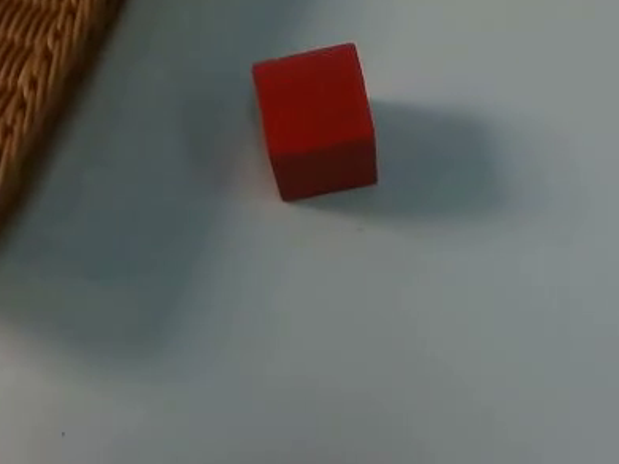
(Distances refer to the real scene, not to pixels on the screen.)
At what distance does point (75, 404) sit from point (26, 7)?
0.217 m

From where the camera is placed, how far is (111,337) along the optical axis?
1.493 ft

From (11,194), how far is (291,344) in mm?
155

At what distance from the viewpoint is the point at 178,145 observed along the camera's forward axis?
49.2 centimetres

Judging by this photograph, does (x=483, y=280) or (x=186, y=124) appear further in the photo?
(x=186, y=124)

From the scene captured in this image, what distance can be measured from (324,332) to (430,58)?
6.04 inches

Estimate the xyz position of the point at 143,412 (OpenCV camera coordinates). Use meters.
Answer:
(-0.077, 0.083, 0.440)

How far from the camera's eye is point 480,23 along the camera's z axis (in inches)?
19.86

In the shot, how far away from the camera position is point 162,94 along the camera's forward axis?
50.5cm

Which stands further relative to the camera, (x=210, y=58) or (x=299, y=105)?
(x=210, y=58)

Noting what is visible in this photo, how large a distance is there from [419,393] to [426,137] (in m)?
0.129

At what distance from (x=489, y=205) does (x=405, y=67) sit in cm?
8.6

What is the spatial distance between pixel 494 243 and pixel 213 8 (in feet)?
0.641

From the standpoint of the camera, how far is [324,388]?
436 millimetres

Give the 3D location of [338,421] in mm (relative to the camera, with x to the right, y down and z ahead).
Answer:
(13, 85, 430)

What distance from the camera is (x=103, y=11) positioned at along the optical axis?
50.0cm

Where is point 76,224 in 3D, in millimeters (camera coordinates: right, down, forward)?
(-115, -3, 480)

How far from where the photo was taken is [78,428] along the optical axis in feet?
1.441

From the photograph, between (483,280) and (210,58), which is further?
(210,58)

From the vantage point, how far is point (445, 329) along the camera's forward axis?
44.2cm

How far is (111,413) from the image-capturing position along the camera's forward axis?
1.446 ft
